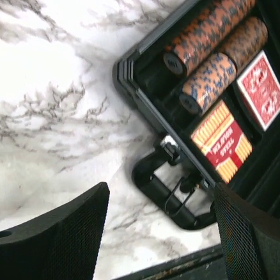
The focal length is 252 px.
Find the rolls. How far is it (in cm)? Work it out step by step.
Position in the image: (211, 38)
Endpoints: (196, 18), (219, 42)
Size in the image = sqrt((219 - 196)**2 + (42 - 18)**2) = 33 px
True size ~ 3.6 cm
Depth = focal length * true size / size in the image = 252 * 3.6 / 33 = 27.5 cm
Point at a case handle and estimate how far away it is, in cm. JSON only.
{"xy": [168, 196], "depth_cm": 30.2}
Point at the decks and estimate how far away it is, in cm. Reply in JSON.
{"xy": [261, 89], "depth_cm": 34.9}
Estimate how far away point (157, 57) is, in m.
0.267
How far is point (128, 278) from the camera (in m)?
0.318
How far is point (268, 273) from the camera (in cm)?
6.9
